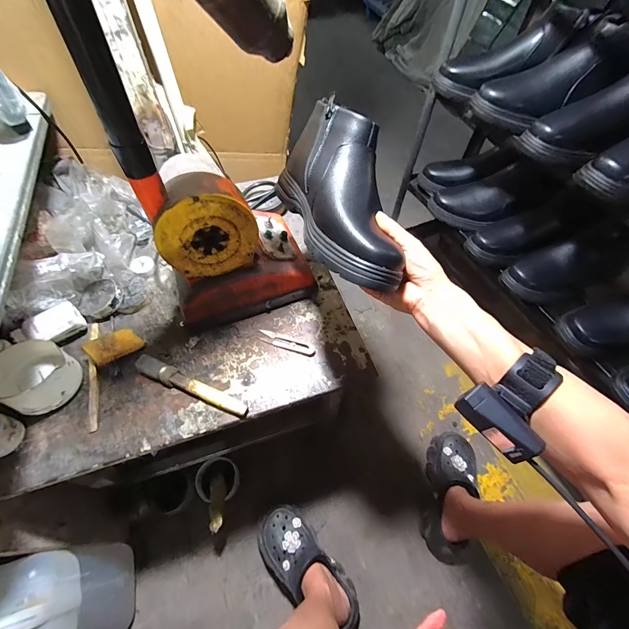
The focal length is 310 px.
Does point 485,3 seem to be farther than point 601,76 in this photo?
Yes

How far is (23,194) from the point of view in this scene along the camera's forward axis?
415mm

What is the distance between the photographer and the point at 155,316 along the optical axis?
1.744 ft

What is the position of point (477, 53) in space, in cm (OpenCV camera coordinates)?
(78.9, -126.2, 148.6)

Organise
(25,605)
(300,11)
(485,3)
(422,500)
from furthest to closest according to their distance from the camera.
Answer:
1. (485,3)
2. (422,500)
3. (300,11)
4. (25,605)

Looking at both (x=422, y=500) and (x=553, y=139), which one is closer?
(x=553, y=139)

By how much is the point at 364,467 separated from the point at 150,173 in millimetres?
761

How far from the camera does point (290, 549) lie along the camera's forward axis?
0.588 m

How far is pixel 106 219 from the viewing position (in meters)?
0.574

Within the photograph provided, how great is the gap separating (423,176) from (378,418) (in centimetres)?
63.0

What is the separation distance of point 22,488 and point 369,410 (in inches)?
26.67

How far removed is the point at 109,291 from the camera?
1.717ft

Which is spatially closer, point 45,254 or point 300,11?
point 45,254

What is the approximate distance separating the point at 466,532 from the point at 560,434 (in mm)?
450

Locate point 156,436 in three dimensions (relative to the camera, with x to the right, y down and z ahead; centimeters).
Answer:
(-21.8, 16.8, 42.4)

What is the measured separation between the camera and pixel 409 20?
186.9cm

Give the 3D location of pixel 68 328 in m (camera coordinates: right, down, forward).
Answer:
(-0.381, 0.022, 0.477)

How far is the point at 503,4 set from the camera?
1389mm

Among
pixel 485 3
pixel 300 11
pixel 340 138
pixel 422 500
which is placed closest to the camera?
pixel 340 138

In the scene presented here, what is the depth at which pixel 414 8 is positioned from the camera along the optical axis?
1742mm

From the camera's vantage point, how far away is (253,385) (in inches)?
18.65

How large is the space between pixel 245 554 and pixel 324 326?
53.0 cm

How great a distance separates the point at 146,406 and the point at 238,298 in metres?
0.207
